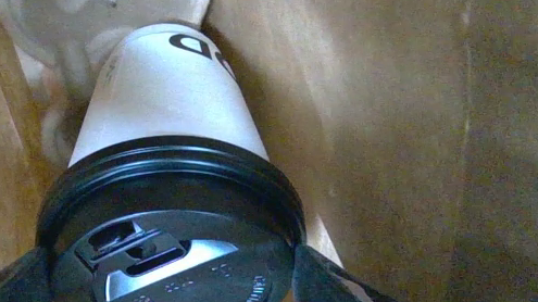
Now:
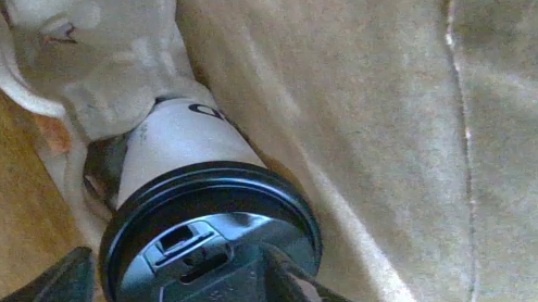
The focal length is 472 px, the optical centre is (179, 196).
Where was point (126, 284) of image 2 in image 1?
moved
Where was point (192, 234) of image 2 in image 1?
moved
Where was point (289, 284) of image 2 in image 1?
on the gripper
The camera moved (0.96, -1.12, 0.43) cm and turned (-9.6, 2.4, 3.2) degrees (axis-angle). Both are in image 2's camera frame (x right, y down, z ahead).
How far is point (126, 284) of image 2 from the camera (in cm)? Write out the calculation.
In image 1: it moved, so can't triangulate
Depth by eye ≈ 15.6 cm
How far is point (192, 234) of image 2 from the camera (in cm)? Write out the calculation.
In image 1: it moved, so can't triangulate
Depth by eye ≈ 15.4 cm
